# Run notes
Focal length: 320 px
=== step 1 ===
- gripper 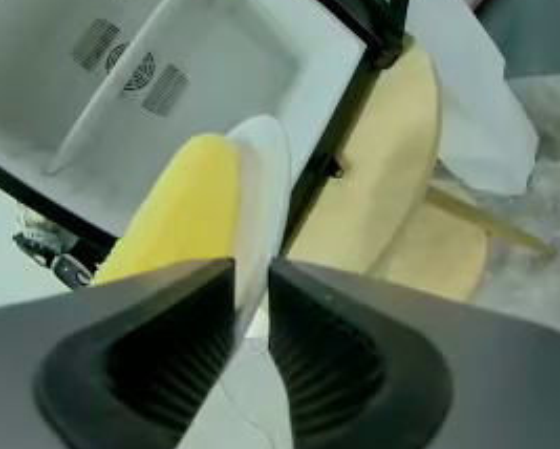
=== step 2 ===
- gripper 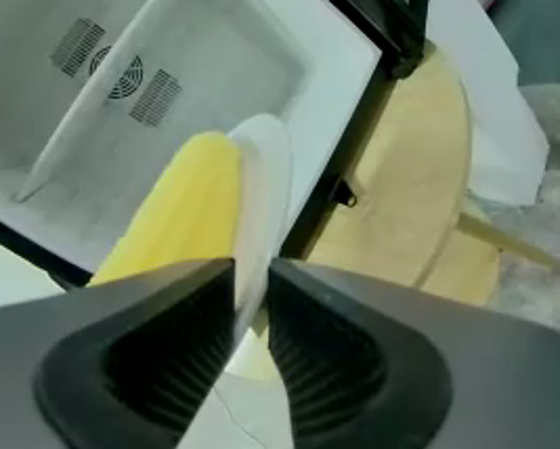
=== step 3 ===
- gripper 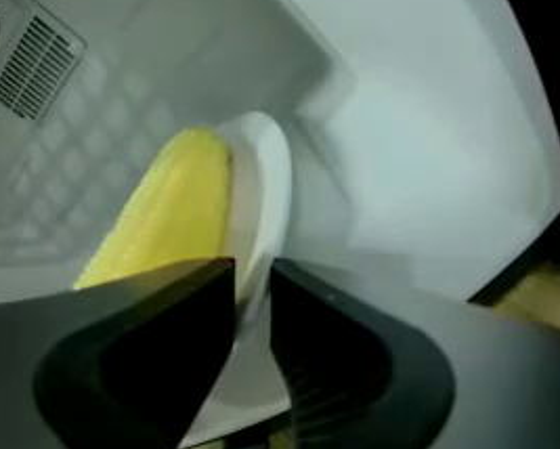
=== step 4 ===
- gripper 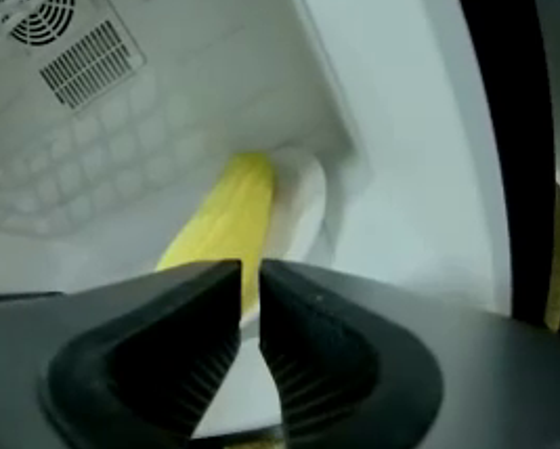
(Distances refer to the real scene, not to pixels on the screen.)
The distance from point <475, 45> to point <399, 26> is 2 centimeters.
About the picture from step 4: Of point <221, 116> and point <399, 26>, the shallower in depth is point <399, 26>.
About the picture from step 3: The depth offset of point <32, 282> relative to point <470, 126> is 21 centimeters.
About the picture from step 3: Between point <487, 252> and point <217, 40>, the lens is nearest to point <487, 252>.
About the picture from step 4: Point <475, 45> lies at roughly 6 centimeters from the camera.
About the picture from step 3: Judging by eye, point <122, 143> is 26 centimeters from the camera.
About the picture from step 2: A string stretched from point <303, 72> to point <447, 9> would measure 33 centimeters.
